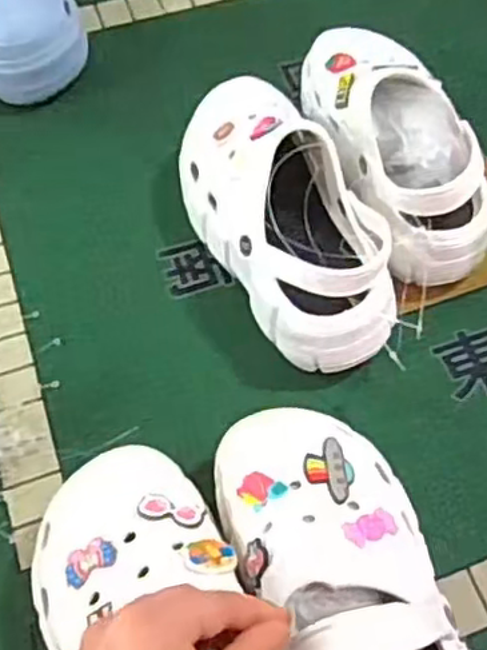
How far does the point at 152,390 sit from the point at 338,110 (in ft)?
0.871

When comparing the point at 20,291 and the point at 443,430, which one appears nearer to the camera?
the point at 443,430

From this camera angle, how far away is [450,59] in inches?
31.58

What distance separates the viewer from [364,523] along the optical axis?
45.7 centimetres

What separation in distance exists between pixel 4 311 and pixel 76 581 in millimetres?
269

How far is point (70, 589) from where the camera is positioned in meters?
0.466

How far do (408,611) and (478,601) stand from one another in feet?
0.474

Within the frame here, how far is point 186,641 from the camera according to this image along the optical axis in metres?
0.335

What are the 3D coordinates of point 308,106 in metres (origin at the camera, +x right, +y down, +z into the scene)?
(0.058, -0.186, 0.693)

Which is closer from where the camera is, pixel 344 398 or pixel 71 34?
pixel 344 398

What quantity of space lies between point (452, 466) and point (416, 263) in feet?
0.504

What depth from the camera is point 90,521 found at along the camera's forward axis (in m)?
0.487

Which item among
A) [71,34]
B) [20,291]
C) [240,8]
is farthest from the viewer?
[240,8]

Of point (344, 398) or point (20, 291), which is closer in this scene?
point (344, 398)

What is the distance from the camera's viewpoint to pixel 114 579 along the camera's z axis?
459 millimetres

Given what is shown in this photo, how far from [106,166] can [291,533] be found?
41.8 centimetres

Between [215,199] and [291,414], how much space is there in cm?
19.2

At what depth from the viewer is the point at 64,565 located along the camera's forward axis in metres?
0.477

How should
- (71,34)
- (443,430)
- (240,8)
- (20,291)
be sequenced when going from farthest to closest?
(240,8) → (71,34) → (20,291) → (443,430)

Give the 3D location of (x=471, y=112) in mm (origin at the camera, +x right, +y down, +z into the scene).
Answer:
(215, -199, 736)

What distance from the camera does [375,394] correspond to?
59.1 centimetres

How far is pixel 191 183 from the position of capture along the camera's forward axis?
0.654m

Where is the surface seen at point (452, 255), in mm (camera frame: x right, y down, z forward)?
(158, -52, 589)
